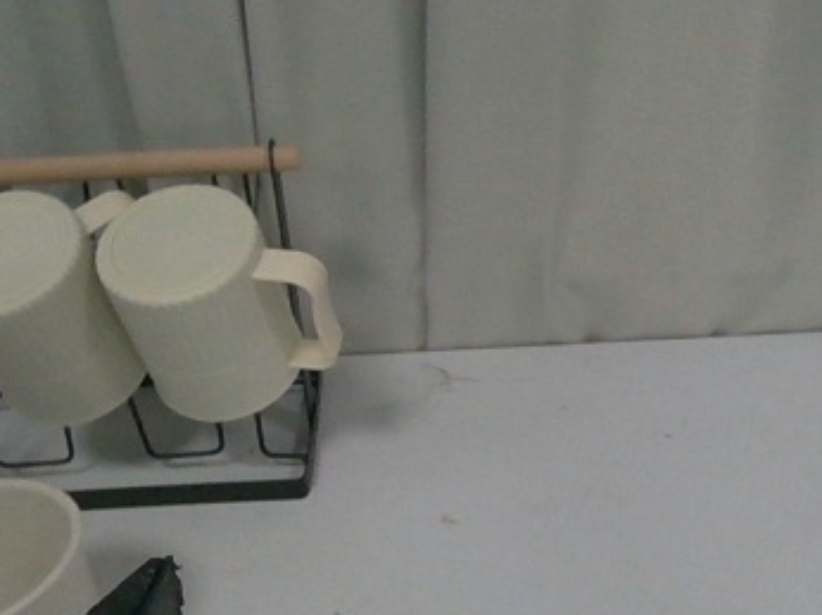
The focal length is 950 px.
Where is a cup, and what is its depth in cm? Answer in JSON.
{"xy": [191, 274], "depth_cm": 42.0}
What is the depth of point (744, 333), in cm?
65.5
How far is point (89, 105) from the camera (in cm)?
52.2
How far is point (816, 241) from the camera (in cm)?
60.9
